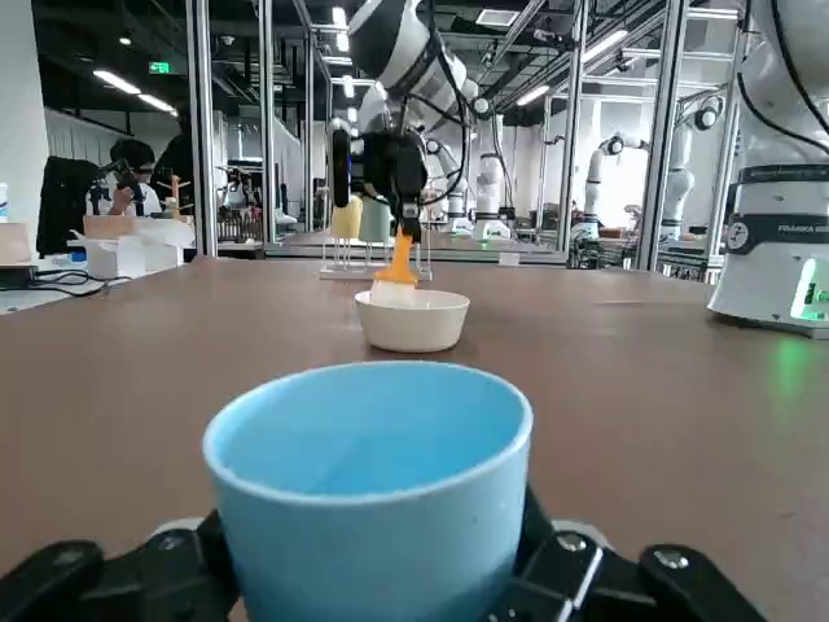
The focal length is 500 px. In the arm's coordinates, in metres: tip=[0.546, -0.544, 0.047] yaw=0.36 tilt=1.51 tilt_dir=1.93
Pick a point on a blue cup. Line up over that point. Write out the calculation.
Blue cup: at (369, 480)
Going straight down, the gripper lands at: (390, 481)
Gap right in the image ≈ -0.005 m
Gap up in the image ≈ -0.009 m
Image right, in the arm's axes = (cos(yaw), sin(yaw)) = (cos(0.36), sin(0.36)) = (0.936, 0.352)
Image up, in the arm's axes = (-sin(yaw), cos(yaw)) = (-0.352, 0.936)
Move = gap right × image right + gap up × image up = -0.005 × (0.936, 0.352) + (-0.009) × (-0.352, 0.936) = (-0.002, -0.010) m
New position = tip + move = (0.546, -0.544) + (-0.002, -0.010) = (0.544, -0.554) m
Distance to move = √((-0.002)² + (-0.010)²) = 0.010 m
Lined up before the move (within 0.02 m)? 0.010 < 0.02, so yes
